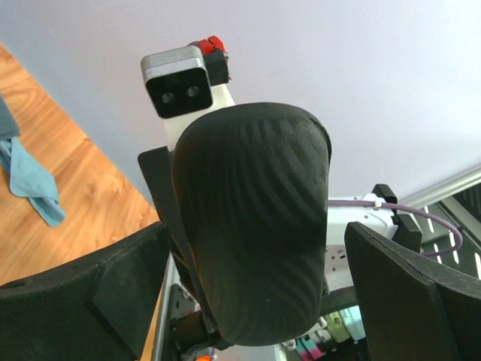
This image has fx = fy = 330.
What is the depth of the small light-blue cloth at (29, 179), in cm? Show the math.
Actual span ≈ 5.1 cm
Opposite edges: (13, 194), (43, 167)
Span in pixels = √((43 − 13)² + (194 − 167)²) = 40 px
Depth = focal length × actual span ÷ span in pixels = 330 × 5.1 ÷ 40 = 42.1 cm
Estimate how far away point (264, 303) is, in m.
0.148
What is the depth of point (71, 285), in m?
0.072
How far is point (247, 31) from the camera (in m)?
0.585
